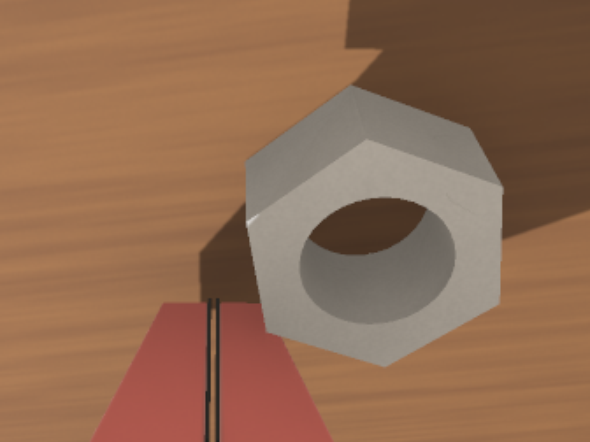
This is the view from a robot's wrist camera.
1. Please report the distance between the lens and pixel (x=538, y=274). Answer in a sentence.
From the lens, pixel (x=538, y=274) is about 157 mm away.
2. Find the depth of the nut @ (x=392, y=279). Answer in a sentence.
The nut @ (x=392, y=279) lies at roughly 143 mm from the camera.
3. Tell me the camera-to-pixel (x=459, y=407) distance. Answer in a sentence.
Relative to the camera, pixel (x=459, y=407) sits at a depth of 175 mm.
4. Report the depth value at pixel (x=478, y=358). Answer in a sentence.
Seen from the camera, pixel (x=478, y=358) lies at a depth of 167 mm.
